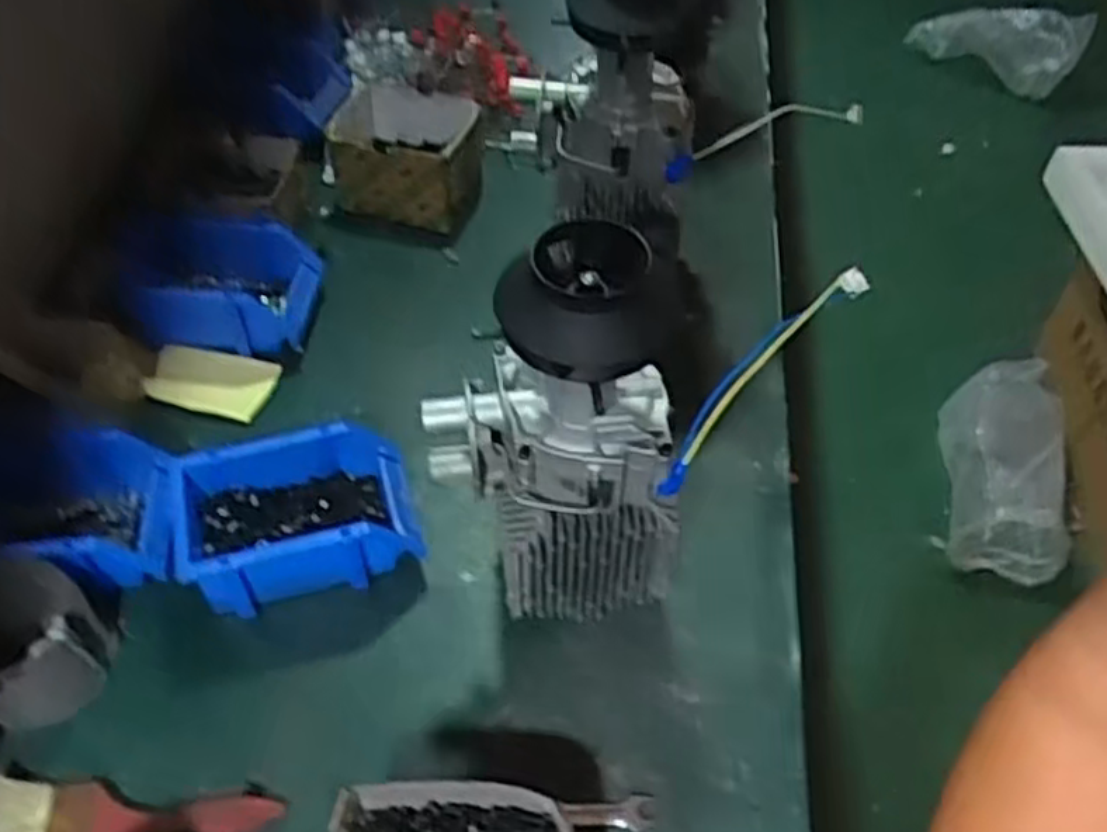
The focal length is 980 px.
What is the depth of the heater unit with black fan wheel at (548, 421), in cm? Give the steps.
Opposite edges: (561, 220), (568, 619)
True span ≈ 26.6 cm
Apparent span = √((568 - 561)² + (619 - 220)²) = 399 px
Distance = focal length · true span / apparent span = 980 · 26.6 / 399 = 65.3 cm
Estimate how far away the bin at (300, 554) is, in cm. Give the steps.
Opposite edges: (172, 548), (408, 485)
True span ≈ 19.7 cm
Apparent span = √((408 - 172)² + (548 - 485)²) = 244 px
Distance = focal length · true span / apparent span = 980 · 19.7 / 244 = 79.1 cm
